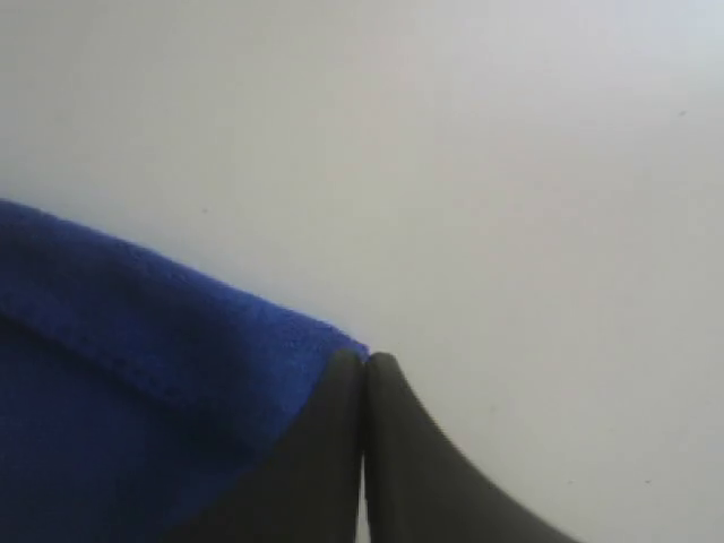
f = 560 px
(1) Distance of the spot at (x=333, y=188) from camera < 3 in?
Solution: No
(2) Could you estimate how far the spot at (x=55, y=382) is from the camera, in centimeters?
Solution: About 13.8 cm
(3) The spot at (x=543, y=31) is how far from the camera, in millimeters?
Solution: About 176 mm
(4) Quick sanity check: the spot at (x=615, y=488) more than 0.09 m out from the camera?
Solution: Yes
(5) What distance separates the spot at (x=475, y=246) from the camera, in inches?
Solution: About 6.9 in
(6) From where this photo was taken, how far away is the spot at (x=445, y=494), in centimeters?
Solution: About 6.9 cm
